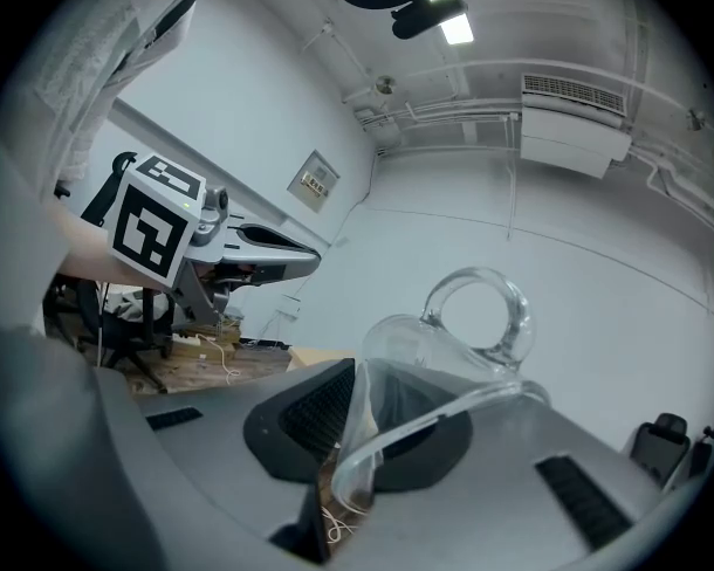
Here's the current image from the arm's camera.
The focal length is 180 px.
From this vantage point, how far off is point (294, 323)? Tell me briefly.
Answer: Seen from the camera, point (294, 323) lies at a depth of 7ft.
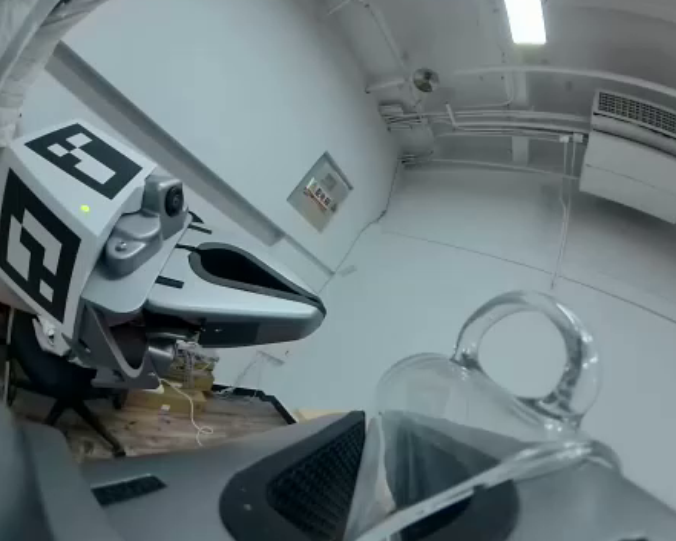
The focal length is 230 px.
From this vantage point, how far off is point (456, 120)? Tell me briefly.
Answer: Seen from the camera, point (456, 120) lies at a depth of 5ft.
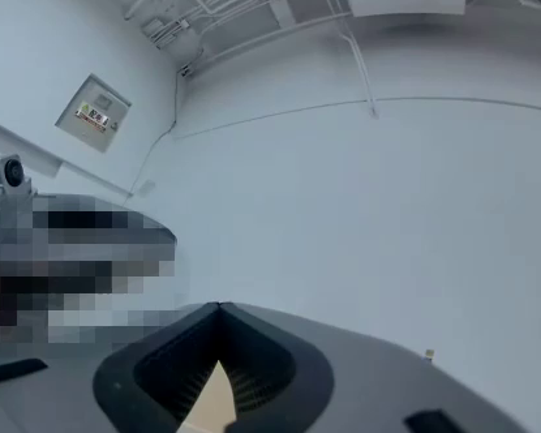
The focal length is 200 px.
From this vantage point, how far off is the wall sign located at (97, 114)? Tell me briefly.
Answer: Seen from the camera, the wall sign located at (97, 114) lies at a depth of 3ft.
